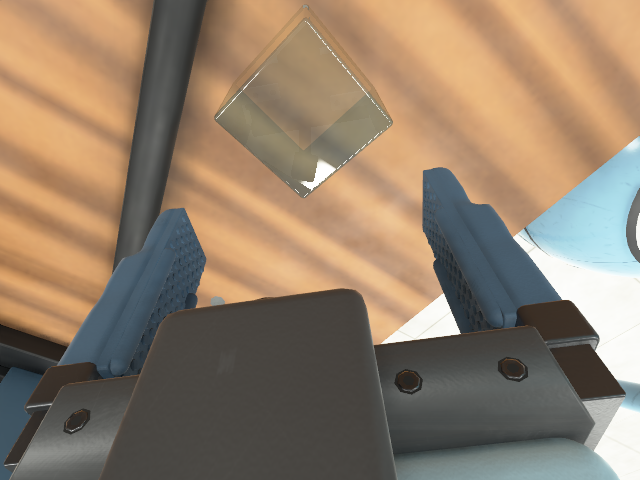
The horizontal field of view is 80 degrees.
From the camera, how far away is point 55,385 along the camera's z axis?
0.088 m

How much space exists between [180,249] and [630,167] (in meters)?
0.574

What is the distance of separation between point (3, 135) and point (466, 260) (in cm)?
27.8

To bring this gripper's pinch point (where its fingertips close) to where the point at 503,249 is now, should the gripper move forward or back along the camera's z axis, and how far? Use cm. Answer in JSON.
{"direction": "back", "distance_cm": 5.5}

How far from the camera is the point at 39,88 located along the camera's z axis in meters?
0.220

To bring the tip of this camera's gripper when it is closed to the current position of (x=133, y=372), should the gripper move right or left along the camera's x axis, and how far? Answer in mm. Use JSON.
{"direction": "left", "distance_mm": 45}

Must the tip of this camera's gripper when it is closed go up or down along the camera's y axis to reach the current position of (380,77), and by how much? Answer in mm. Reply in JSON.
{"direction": "up", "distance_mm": 86}

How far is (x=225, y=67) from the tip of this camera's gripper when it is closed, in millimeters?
117

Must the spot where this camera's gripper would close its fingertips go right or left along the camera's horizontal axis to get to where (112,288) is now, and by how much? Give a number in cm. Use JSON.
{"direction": "left", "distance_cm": 5.8}

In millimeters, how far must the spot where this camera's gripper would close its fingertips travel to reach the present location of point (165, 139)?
116

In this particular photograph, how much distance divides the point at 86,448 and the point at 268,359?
44 millimetres

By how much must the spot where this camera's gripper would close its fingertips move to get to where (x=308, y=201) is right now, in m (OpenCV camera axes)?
(-0.003, -0.018, 0.113)

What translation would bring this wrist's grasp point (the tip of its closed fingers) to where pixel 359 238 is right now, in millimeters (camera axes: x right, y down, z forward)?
(36, 8, 134)

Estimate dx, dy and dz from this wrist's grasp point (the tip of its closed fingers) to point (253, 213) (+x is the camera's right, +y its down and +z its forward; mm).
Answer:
(-43, -10, 117)

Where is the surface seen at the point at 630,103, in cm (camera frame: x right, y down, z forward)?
(19.3, -8.5, 23.7)

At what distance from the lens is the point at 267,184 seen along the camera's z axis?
261 millimetres

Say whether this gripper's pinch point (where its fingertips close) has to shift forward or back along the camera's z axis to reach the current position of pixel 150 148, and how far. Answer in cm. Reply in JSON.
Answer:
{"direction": "forward", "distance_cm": 6.3}

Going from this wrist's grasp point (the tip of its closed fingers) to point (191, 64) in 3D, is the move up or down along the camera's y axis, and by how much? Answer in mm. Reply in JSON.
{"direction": "up", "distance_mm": 85}

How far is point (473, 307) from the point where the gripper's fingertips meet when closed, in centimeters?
7.6

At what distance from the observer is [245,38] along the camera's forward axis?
208 millimetres
